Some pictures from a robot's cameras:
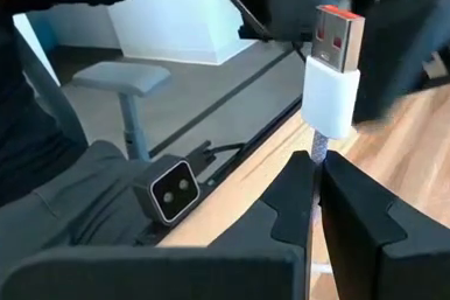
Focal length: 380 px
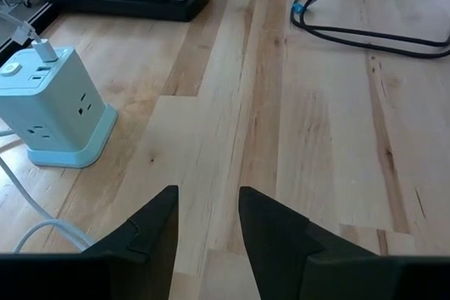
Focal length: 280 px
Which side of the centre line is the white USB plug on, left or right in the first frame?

right

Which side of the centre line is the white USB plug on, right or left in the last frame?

left

